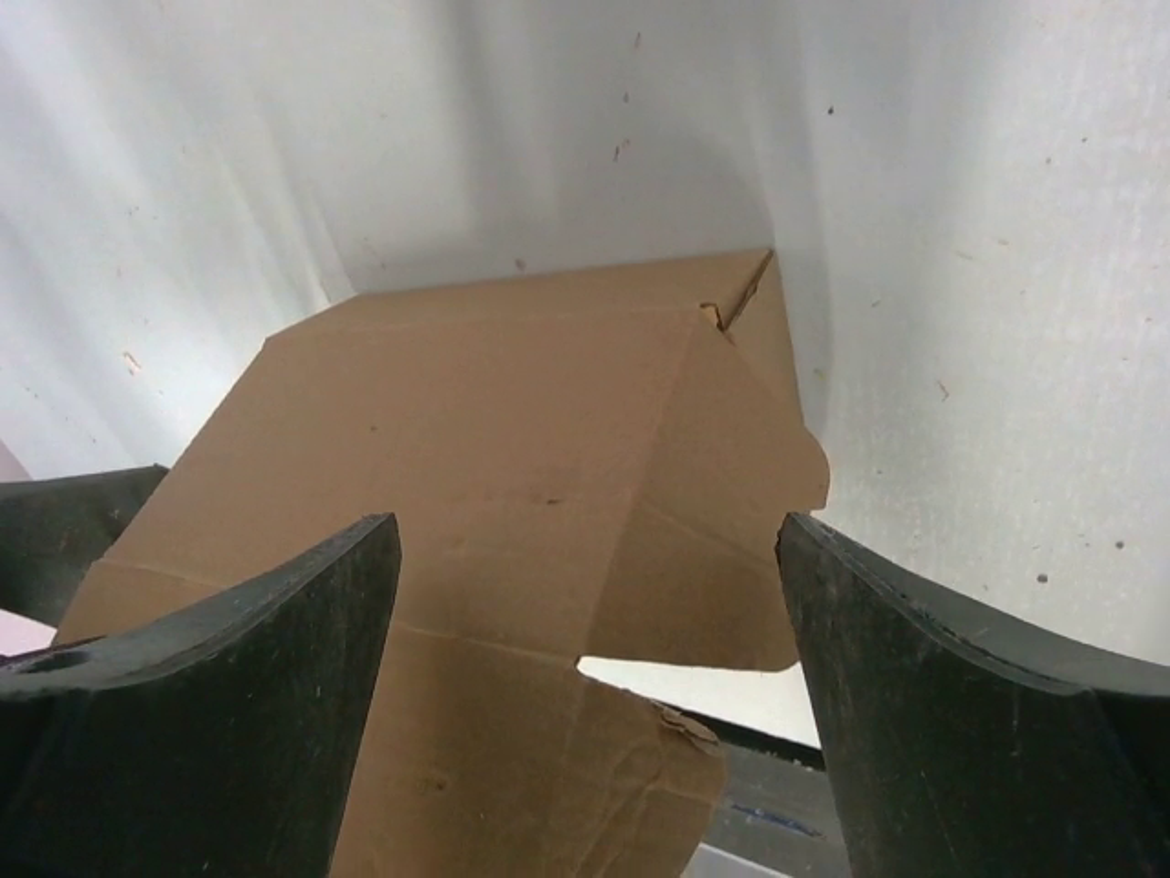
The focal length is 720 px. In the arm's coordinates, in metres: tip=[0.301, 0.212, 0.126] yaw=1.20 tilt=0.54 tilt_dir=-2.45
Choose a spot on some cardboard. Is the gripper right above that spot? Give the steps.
Cardboard: pixel (587, 447)
Where the gripper would land: (579, 512)
Gap right in the image ≈ -0.004 m
Gap up in the image ≈ 0.007 m
Image right, in the arm's axes = (cos(yaw), sin(yaw)) = (cos(1.20), sin(1.20)) = (0.362, 0.932)
Image up, in the arm's axes = (-sin(yaw), cos(yaw)) = (-0.932, 0.362)
Move = gap right × image right + gap up × image up = -0.004 × (0.362, 0.932) + 0.007 × (-0.932, 0.362) = (-0.008, -0.001) m
New position = tip + move = (0.301, 0.212) + (-0.008, -0.001) = (0.293, 0.211) m
Distance to move = √((-0.008)² + (-0.001)²) = 0.008 m
Lined up (within 0.02 m)? 0.008 < 0.02, so yes
